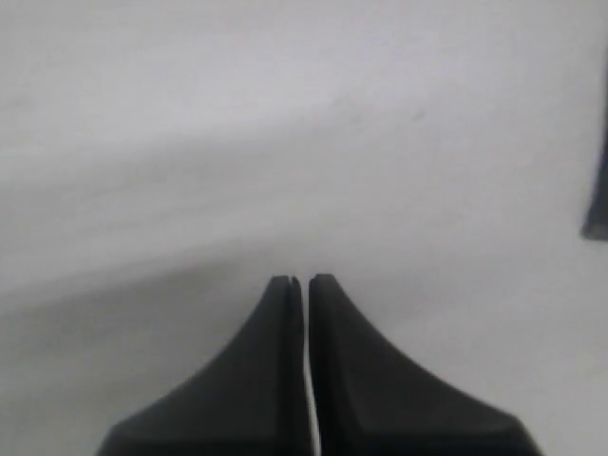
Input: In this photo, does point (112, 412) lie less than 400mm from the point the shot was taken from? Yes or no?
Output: yes
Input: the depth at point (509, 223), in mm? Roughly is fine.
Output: 248
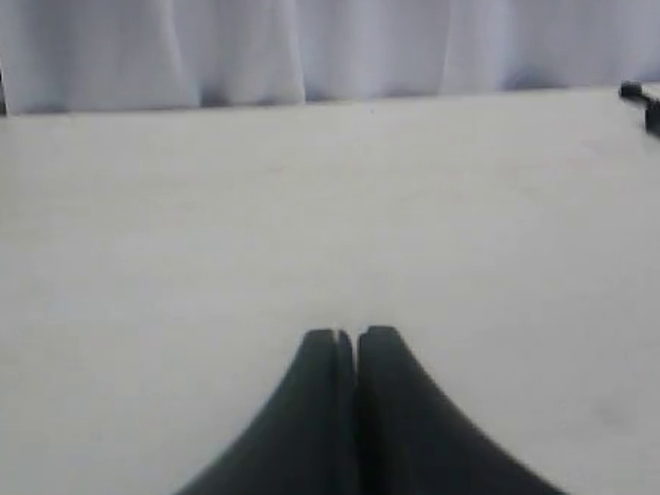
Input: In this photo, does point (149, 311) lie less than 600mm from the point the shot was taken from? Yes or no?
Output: yes
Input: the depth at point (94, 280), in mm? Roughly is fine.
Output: 463
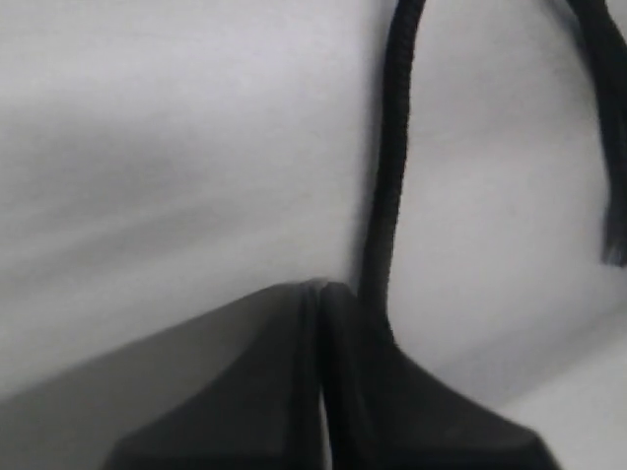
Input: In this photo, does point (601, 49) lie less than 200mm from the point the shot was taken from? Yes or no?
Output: yes
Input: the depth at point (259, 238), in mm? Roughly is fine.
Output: 118
